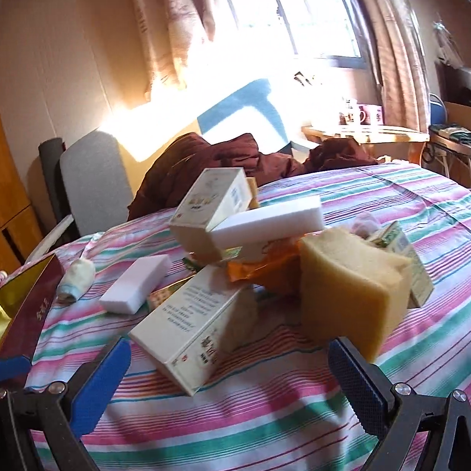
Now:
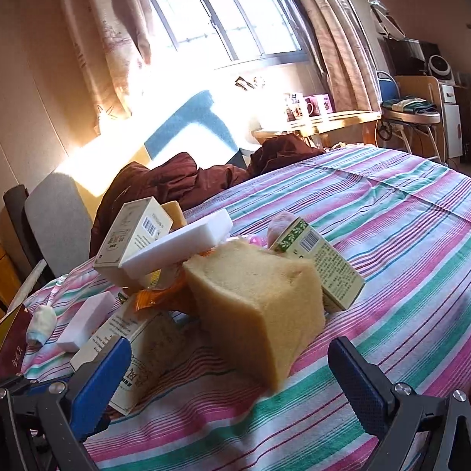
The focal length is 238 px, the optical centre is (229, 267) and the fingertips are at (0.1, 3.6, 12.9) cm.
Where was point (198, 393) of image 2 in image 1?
[287, 369]
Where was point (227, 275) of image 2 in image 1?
[345, 258]
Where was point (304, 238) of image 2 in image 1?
[399, 239]
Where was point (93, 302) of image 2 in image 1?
[149, 263]
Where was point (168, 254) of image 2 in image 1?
[274, 225]
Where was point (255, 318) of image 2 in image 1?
[380, 298]
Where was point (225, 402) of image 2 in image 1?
[317, 378]
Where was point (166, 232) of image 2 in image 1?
[247, 206]
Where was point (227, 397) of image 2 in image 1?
[318, 374]
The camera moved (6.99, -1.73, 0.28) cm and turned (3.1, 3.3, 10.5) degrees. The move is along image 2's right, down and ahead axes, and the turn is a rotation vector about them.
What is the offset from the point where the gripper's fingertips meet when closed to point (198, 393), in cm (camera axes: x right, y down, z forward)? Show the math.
Same point in image 1: (287, 369)
Lens distortion: too large to triangulate
Depth ≈ 15.4 cm
Right of the camera ≈ -2.3 cm
Down from the camera ≈ 9.1 cm
From the fingertips = (right, down, depth) - fingertips = (-2.3, 9.1, 15.4) - (0.1, 3.6, 12.9) = (-2.4, 5.5, 2.5) cm
Would closing now pinch that exact spot? no
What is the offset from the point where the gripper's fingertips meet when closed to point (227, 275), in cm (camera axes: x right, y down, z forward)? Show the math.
Same point in image 1: (345, 258)
Lens distortion: too large to triangulate
Depth ≈ 14.6 cm
Right of the camera = (x - centre x) · depth / focal length = (227 - 229) · 14.6 / 238 = -0.1 cm
Down from the camera = (y - centre y) · depth / focal length = (275 - 267) · 14.6 / 238 = 0.5 cm
From the fingertips = (right, down, depth) - fingertips = (-0.1, 0.5, 14.6) - (0.1, 3.6, 12.9) = (-0.2, -3.1, 1.7) cm
Would closing now pinch that exact spot? no
